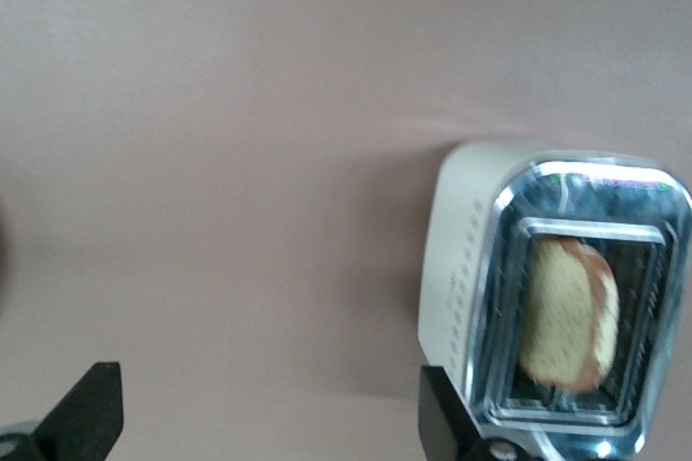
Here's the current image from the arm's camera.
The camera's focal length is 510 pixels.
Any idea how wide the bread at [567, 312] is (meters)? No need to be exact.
~0.06 m.

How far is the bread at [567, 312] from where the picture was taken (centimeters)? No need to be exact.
~36 cm.

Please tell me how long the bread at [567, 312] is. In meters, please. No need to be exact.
~0.11 m.

